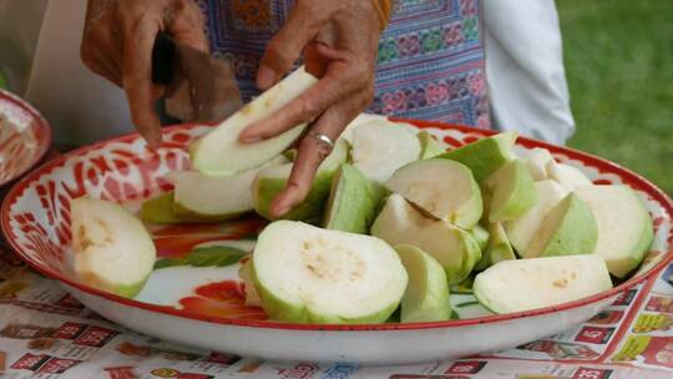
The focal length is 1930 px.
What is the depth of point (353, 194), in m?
1.229
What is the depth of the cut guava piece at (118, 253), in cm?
122.9
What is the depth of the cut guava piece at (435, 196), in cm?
122.6
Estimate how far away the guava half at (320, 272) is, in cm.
113.7
